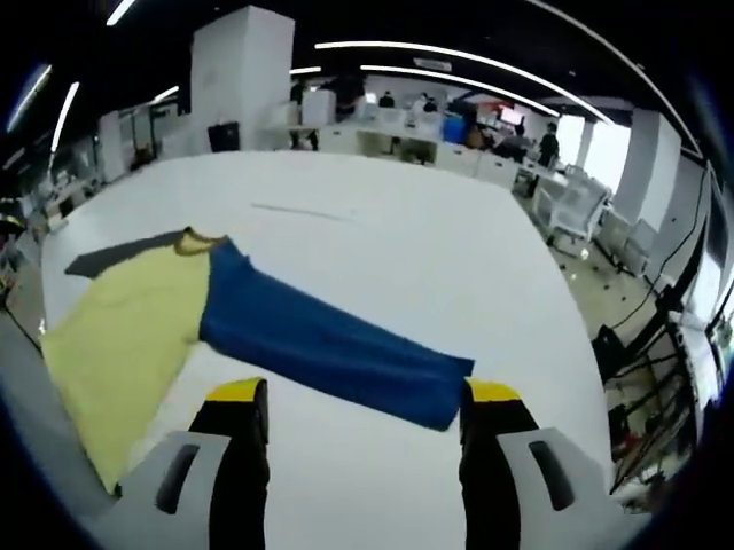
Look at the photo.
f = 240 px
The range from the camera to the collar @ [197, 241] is 39 centimetres.
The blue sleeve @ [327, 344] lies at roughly 25 centimetres from the camera.
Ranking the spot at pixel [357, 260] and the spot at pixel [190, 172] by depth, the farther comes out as the spot at pixel [190, 172].
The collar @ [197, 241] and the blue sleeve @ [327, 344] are 34 centimetres apart.
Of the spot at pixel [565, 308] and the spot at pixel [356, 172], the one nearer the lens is the spot at pixel [565, 308].
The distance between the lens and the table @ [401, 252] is 40 centimetres.
